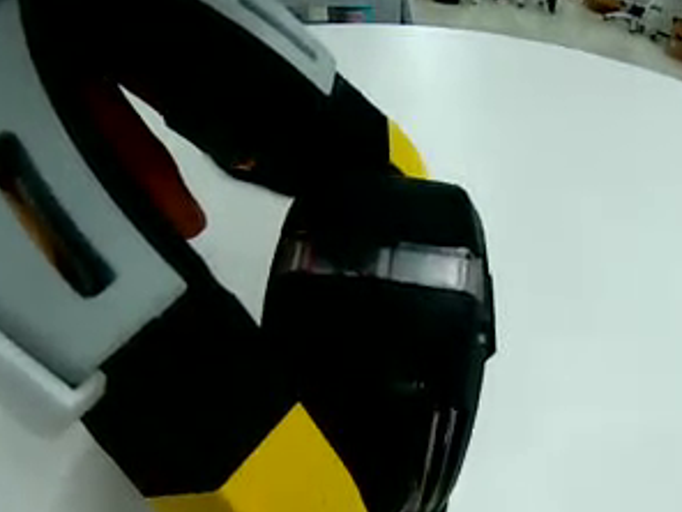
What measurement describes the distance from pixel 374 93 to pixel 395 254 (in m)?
0.287

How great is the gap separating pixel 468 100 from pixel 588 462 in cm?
27.7

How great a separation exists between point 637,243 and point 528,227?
6.3 cm

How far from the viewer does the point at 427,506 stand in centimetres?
8.7

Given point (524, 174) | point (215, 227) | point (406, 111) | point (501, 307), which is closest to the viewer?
point (501, 307)

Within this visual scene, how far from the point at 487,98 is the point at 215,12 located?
29.1 cm

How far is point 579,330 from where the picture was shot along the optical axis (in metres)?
0.182

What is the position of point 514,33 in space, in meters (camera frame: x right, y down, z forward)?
(1.180, -1.666, 3.093)

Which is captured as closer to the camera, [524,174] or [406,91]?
[524,174]

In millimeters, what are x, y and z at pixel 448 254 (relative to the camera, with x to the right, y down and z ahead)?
(20, -1, 92)

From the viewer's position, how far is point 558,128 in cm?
32.1

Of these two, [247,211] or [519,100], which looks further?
[519,100]

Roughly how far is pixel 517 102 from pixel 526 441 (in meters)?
0.282

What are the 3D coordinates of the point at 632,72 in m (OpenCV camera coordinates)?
(0.319, -0.233, 0.460)

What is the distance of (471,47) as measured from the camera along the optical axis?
0.453 metres

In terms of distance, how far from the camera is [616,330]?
18.2cm

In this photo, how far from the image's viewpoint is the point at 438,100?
343 millimetres

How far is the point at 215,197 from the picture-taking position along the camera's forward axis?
0.834 feet

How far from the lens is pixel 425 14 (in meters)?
3.331

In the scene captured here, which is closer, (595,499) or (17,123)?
(17,123)

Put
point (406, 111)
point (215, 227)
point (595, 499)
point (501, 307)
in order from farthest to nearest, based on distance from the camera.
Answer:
point (406, 111)
point (215, 227)
point (501, 307)
point (595, 499)

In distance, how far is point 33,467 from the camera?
142mm

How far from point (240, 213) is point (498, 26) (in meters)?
3.639
